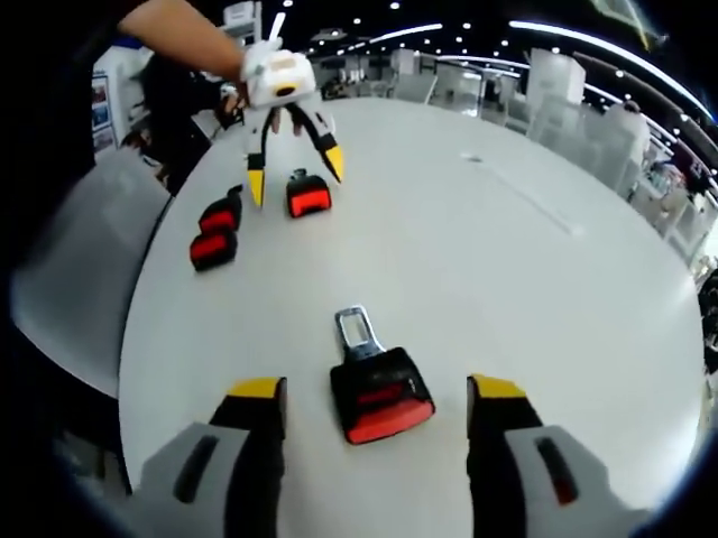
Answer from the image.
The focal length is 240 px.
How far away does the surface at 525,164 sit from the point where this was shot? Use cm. 43.7 cm, roughly.
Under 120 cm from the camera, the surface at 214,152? Yes.
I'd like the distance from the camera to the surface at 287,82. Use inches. The camera is 6.7 in from the surface at 287,82.
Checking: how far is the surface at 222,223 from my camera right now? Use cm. 23.2 cm or so.
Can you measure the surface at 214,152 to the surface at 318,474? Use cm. Looks like 87.8 cm.
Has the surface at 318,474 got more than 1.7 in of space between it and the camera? Yes.
